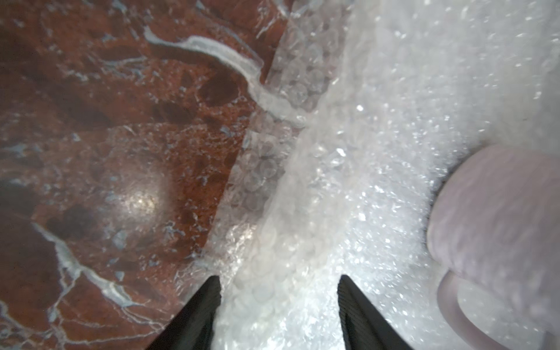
To drag the bubble wrap near column 444, row 84 away from the centre of the photo, which way should it be pulled, left or right? Answer: right
Which side edge of the frame is the mug near column 494, row 216 closest to: left or right? Answer: right
If you counted objects on each side of the photo's vertical midline, which side's count, right or left, would include the mug near column 494, row 216? Answer: right
